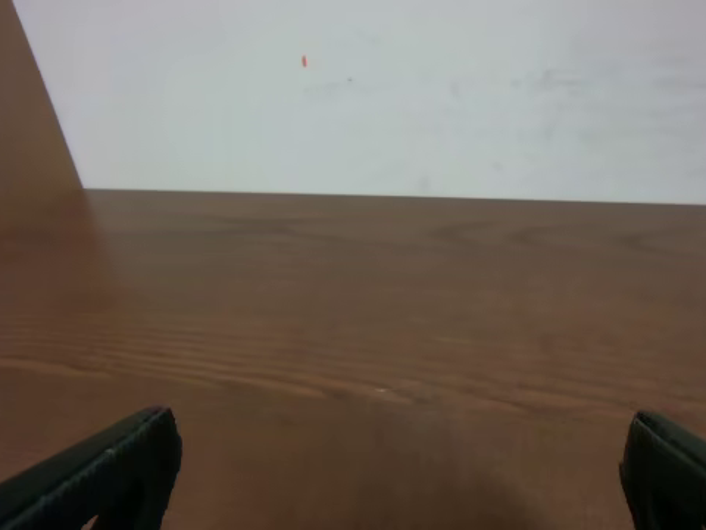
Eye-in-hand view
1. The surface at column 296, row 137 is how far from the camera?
63.0 centimetres
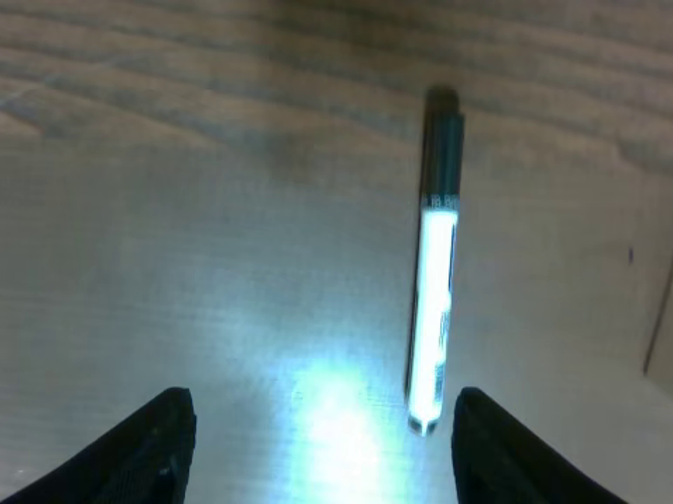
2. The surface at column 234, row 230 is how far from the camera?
19.7 centimetres
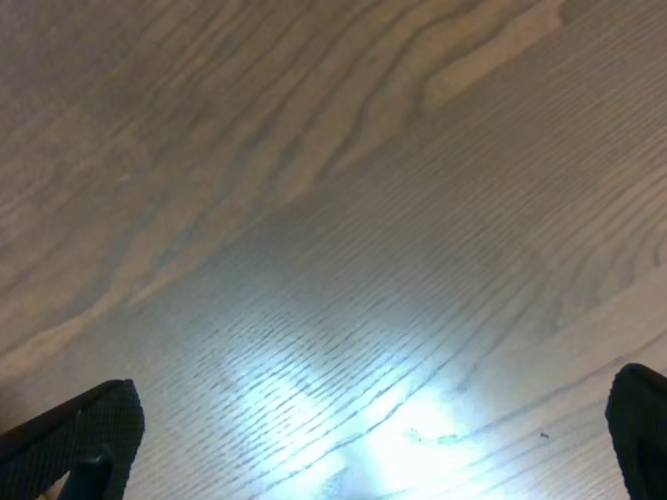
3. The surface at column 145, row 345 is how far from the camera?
29.8 centimetres
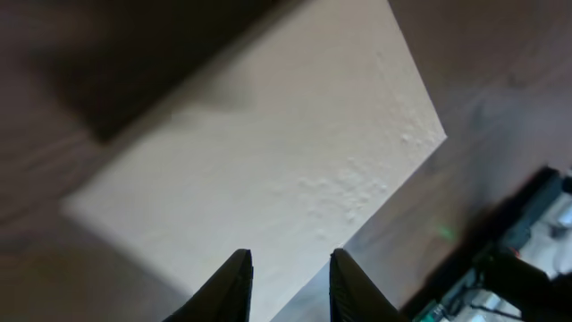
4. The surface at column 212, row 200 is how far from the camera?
14.1 centimetres
